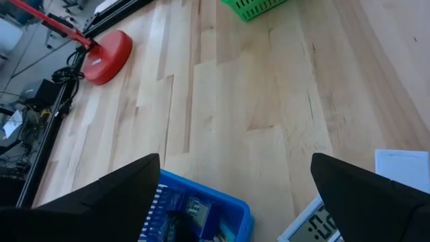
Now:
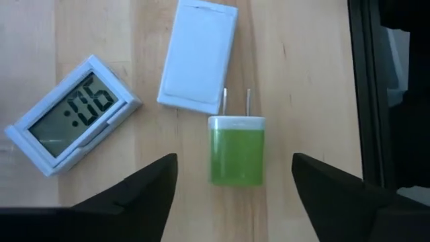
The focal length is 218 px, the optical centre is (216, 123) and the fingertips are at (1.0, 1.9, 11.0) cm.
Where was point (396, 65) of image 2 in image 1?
out of view
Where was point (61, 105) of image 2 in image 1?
[305, 224]
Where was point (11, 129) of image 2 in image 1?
[280, 238]
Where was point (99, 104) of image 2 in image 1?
[331, 224]
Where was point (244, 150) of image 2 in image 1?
out of view
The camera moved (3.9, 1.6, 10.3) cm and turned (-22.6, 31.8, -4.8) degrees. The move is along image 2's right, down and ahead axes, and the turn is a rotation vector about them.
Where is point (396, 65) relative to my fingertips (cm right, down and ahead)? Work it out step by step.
Same point in image 1: out of view, so can't triangulate
Depth by eye ≈ 13.6 cm
Right of the camera = (x − centre x) × depth / focal length = (396 − 216) × 13.6 / 218 = 11.2 cm
Down from the camera = (y − centre y) × depth / focal length = (65 − 123) × 13.6 / 218 = -3.6 cm
Offset = (right, down, depth) − fingertips = (11.2, -3.6, 13.6) − (1.0, 1.9, 11.0) = (10.2, -5.5, 2.6) cm
Between the fingers? no
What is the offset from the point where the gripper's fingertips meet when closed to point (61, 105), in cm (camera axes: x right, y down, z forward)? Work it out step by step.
Same point in image 1: (305, 224)
Lens distortion: small
With the camera's turn undone = (305, 224) rotated by (22.6, -31.8, 4.8) degrees = (172, 129)
Parallax in x = 172 − 61 = 111 px
Pixels from centre = 172 − 216 = -44 px
Depth = (focal length × move right − pixels from centre × move ahead) / parallax = (218 × 3.9 − (-44) × 10.3) / 111 = (850.2 − (-453.2)) / 111 = 1303.4 / 111 = 11.7 cm
Right of the camera = (x − centre x) × depth / focal length = (61 − 216) × 11.7 / 218 = -8.3 cm
Down from the camera = (y − centre y) × depth / focal length = (105 − 123) × 11.7 / 218 = -1.0 cm
Offset = (right, down, depth) − fingertips = (-8.3, -1.0, 11.7) − (1.0, 1.9, 11.0) = (-9.3, -2.9, 0.7) cm
Between the fingers? no
